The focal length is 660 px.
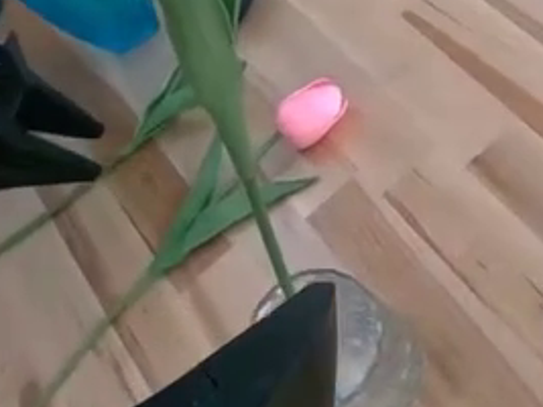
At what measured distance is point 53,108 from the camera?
0.453m

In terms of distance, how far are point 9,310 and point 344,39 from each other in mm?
283

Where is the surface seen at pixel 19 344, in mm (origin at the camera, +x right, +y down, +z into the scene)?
(-156, 89, 456)

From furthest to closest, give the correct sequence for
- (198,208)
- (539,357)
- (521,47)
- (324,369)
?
(198,208), (521,47), (539,357), (324,369)

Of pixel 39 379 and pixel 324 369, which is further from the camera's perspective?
pixel 39 379

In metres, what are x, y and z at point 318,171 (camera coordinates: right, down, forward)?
(0.031, -0.020, 0.414)

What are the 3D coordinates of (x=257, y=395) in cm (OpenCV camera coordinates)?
(-0.1, 1.9, 6.9)

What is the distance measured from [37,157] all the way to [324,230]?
0.564 ft

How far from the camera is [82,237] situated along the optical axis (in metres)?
0.468

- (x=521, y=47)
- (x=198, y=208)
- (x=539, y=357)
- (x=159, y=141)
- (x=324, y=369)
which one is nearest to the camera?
(x=324, y=369)

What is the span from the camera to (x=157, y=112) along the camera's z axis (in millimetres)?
470

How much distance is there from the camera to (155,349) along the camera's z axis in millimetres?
415

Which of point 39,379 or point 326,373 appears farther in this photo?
point 39,379

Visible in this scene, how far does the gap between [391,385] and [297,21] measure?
266 mm

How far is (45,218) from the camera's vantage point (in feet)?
1.597

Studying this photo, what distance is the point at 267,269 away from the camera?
0.404 meters

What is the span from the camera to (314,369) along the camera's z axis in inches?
3.34

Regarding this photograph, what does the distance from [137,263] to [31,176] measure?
0.265ft

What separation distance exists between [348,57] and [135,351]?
0.746 ft

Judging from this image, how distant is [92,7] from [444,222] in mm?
274

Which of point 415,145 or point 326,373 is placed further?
point 415,145

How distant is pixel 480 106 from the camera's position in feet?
1.261

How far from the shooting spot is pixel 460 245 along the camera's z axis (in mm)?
360
